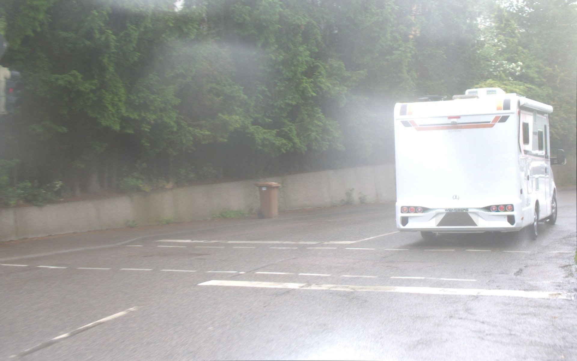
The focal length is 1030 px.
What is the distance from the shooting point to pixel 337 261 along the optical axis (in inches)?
633

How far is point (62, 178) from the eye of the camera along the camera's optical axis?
2168cm

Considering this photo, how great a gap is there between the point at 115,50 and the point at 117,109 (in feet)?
4.60

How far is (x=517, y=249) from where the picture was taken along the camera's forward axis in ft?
57.4

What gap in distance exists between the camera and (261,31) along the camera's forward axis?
91.4 ft

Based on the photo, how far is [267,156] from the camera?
3001cm

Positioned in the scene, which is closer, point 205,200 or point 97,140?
point 97,140

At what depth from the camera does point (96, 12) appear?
21148 millimetres

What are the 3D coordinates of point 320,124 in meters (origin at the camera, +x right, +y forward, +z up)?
(0.96, 29.07, 1.45)

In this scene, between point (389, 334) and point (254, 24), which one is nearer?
point (389, 334)

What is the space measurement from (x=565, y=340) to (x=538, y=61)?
40392mm

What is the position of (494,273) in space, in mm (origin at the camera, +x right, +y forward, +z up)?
(2939, 14557, -1361)

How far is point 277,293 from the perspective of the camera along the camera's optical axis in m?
12.2

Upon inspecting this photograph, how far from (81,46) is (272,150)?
7974mm

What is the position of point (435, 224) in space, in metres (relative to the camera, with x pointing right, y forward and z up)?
(2.58, 17.86, -0.83)

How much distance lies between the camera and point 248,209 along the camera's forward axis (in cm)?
2835

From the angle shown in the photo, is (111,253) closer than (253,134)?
Yes

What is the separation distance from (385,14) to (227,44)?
30.5 feet

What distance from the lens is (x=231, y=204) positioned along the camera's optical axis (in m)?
27.8

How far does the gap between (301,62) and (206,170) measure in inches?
159

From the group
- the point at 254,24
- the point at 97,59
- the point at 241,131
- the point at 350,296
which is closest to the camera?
the point at 350,296

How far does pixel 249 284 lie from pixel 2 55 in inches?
300

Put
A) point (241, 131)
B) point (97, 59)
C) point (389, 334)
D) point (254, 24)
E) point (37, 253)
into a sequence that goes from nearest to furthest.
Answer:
point (389, 334)
point (37, 253)
point (97, 59)
point (241, 131)
point (254, 24)
